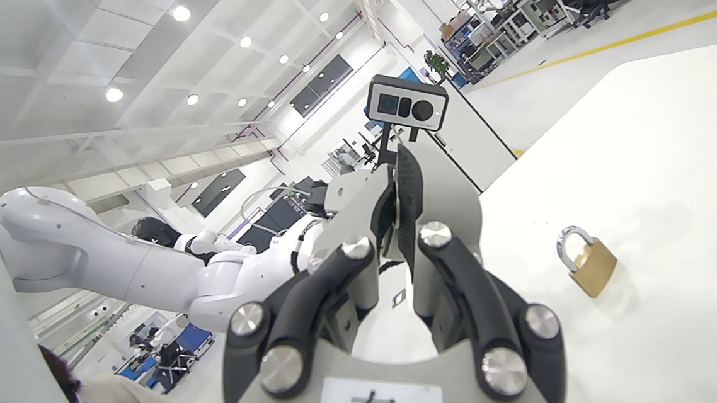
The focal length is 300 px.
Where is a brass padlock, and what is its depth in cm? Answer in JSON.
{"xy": [590, 262], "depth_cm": 26.1}
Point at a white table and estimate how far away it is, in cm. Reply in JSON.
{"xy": [684, 149], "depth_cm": 29.8}
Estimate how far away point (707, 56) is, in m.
0.371
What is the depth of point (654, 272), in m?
0.232
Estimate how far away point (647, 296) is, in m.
0.223
